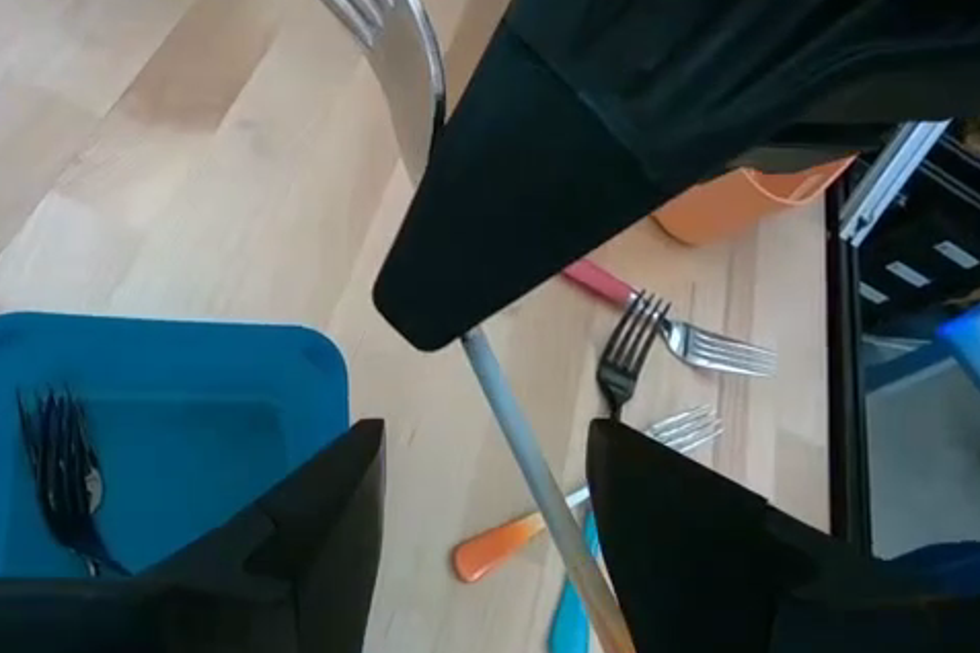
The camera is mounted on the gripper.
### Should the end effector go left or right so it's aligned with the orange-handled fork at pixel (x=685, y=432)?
right

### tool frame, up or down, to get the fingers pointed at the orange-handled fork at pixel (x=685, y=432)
down

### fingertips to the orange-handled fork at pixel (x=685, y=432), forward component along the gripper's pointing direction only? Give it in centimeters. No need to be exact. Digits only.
24

